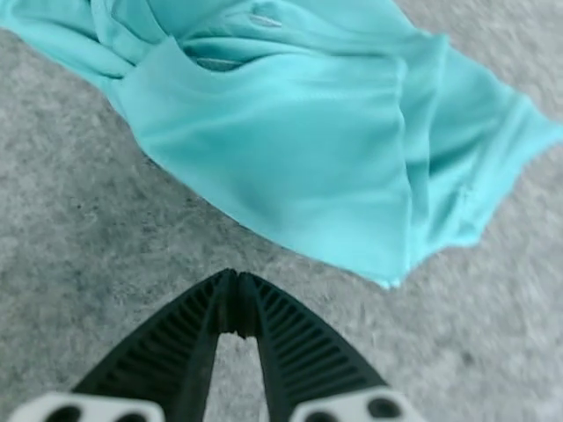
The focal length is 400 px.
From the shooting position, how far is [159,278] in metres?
0.17

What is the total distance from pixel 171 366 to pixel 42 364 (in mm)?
96

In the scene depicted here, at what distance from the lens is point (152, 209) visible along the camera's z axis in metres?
0.17

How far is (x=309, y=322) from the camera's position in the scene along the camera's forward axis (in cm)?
10.5

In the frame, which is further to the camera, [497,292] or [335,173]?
[497,292]

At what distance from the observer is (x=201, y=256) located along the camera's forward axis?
170 millimetres

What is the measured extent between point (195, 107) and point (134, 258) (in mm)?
68

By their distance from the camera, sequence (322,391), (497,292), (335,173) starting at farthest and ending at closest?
(497,292) > (335,173) > (322,391)

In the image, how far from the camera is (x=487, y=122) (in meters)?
0.16

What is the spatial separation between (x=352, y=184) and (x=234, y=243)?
5.8 cm

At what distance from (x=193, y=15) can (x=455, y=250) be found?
0.522 feet

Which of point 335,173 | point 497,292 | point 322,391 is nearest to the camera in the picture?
point 322,391

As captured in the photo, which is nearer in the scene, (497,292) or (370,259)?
(370,259)

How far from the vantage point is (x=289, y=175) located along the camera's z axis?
5.62 inches

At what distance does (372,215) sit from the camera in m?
0.15

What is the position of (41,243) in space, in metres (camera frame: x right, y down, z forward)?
(-0.095, 0.015, 0.163)

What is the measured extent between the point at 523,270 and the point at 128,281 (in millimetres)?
178

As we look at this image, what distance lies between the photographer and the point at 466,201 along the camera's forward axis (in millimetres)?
157

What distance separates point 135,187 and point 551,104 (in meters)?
0.22

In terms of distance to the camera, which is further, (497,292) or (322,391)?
(497,292)

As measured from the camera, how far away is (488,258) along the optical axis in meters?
0.19

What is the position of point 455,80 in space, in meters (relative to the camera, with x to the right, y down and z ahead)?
(0.075, -0.053, 0.168)

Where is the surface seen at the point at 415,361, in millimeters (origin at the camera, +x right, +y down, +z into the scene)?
(60, 67, 171)
